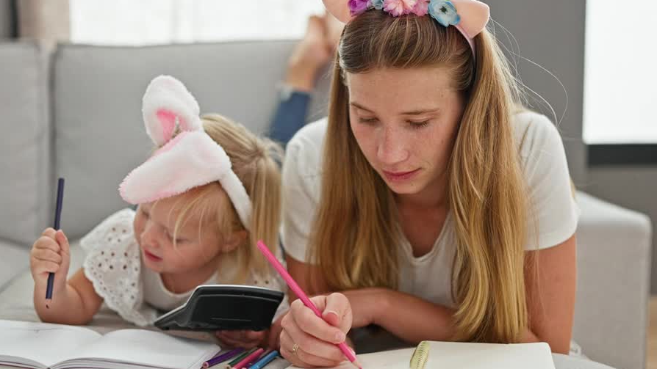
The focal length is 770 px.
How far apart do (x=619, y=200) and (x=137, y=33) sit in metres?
2.03

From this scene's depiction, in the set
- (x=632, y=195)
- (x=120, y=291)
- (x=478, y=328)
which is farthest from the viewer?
(x=632, y=195)

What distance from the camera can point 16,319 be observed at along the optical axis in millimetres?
1495

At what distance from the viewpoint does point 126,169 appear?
2246 millimetres

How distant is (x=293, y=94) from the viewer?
2.24 m

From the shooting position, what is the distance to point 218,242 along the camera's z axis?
158 cm

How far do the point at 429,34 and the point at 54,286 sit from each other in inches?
32.9

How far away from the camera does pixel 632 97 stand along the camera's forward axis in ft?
10.3

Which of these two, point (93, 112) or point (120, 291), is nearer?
point (120, 291)

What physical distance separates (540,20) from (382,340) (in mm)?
1717

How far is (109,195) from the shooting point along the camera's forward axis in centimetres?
224

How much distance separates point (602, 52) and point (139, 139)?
1.90 meters

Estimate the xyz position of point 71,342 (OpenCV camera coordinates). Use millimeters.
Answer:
(-432, 267, 1289)

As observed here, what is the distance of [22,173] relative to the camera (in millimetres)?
2292

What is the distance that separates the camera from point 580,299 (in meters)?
1.84

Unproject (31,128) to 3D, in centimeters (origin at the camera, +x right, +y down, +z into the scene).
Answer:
(-91, -17, 232)

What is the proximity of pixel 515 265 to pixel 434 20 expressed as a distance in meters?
0.43

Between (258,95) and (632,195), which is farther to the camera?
(632,195)

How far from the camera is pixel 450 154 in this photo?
4.43 feet

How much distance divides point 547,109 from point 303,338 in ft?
5.93

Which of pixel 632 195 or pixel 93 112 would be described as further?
pixel 632 195

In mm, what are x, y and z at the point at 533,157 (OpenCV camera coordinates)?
(366, -49, 1391)

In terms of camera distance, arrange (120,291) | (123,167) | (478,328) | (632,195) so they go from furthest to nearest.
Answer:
(632,195)
(123,167)
(120,291)
(478,328)
